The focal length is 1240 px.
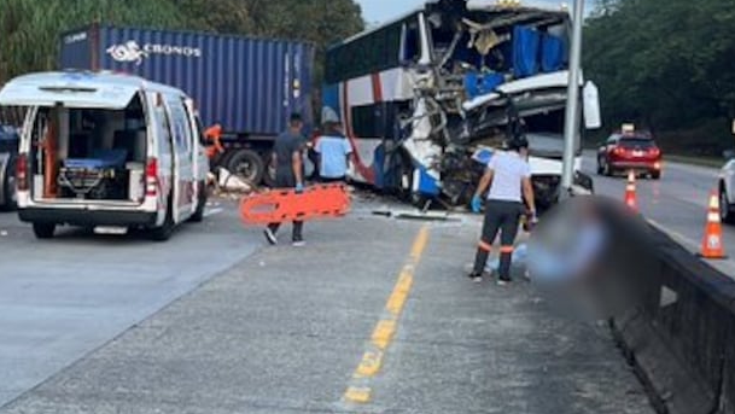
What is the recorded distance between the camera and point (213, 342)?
9.64 metres

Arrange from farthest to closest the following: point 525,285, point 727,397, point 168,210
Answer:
point 168,210, point 525,285, point 727,397

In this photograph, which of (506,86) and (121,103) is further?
(506,86)

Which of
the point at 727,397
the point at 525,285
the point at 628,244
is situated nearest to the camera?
the point at 727,397

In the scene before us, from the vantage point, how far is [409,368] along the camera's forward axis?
8.97 m

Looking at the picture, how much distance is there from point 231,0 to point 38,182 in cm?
2885

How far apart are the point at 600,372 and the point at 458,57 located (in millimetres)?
14824

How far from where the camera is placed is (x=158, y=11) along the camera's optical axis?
36.7m

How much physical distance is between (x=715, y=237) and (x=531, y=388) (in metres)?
9.37

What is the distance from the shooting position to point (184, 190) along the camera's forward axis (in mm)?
18030

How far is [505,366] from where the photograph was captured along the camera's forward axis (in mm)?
9218

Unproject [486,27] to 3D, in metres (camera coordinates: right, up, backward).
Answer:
(2.22, 3.36, -23.37)

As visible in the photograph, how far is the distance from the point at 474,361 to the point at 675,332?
1564 mm

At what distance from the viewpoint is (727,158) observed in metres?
24.6

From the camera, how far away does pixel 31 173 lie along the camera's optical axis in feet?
54.6

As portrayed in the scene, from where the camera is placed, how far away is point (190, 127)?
61.2ft

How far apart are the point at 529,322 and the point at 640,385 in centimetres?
265

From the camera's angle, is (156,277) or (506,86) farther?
(506,86)

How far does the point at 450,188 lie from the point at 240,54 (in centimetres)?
721

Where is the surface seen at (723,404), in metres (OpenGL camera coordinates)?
(1.84, -1.03, -6.72)

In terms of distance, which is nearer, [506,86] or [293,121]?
[293,121]

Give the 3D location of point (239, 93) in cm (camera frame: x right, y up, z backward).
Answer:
(-296, 262, -2856)

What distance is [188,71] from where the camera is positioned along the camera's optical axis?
91.8 feet
